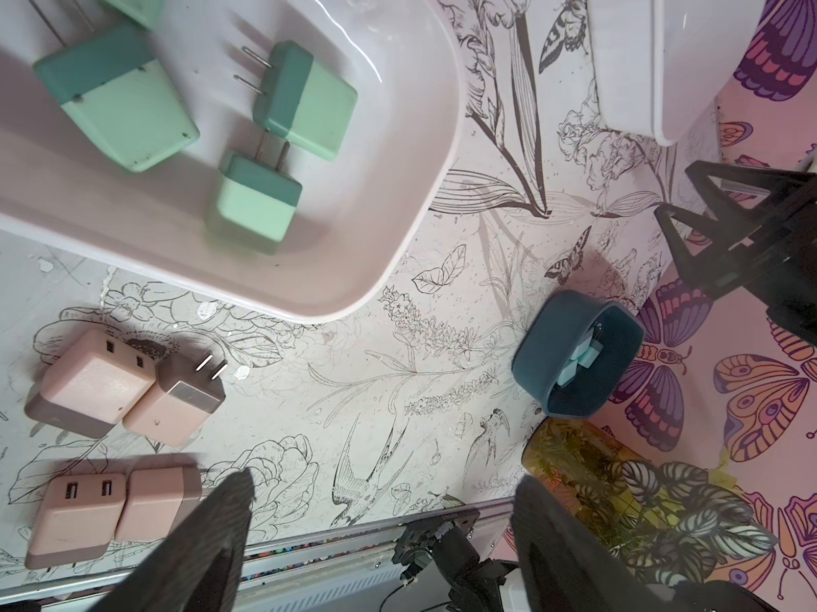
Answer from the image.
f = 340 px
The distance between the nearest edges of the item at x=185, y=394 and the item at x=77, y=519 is 4.2 cm.
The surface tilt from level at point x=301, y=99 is 2°.
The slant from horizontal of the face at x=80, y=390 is 3°.
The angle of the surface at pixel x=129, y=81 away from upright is 87°.
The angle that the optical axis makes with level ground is 44°.
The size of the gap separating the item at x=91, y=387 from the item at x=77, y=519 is 4.9 cm.
